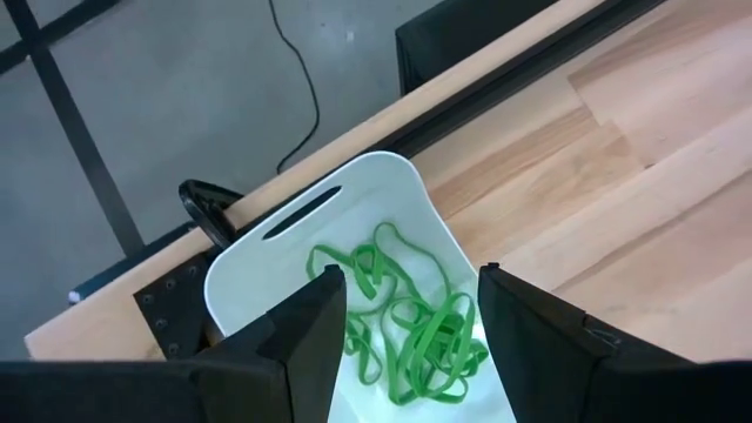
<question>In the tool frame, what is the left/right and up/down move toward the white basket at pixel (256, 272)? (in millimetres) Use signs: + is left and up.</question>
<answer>(96, -72)</answer>
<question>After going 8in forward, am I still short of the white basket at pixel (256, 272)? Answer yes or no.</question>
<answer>no</answer>
